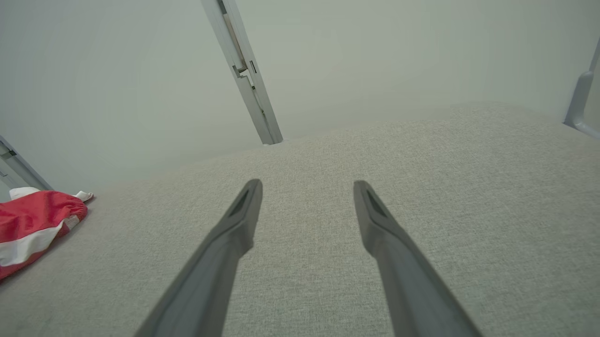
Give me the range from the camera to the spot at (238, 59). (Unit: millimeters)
663 mm
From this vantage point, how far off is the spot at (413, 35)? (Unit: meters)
0.613 m
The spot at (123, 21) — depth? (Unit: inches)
24.2 in
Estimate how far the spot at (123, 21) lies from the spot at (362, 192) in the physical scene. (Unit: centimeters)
83.2 cm
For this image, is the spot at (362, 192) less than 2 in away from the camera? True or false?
false
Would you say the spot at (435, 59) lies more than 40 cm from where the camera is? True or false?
true
